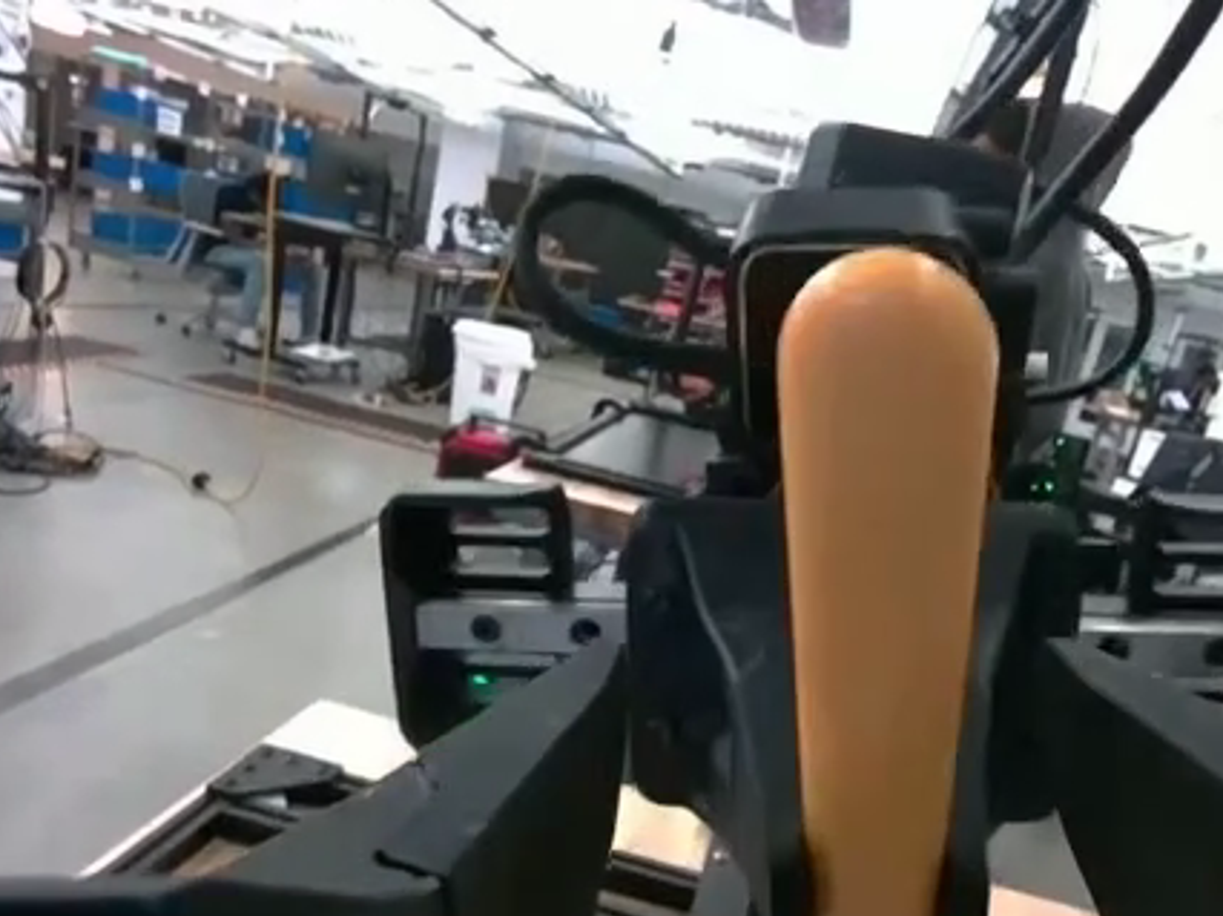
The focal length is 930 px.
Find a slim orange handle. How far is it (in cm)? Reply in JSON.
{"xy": [885, 371], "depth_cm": 7.9}
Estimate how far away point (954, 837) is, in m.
0.108
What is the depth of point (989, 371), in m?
0.080
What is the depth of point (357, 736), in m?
0.704
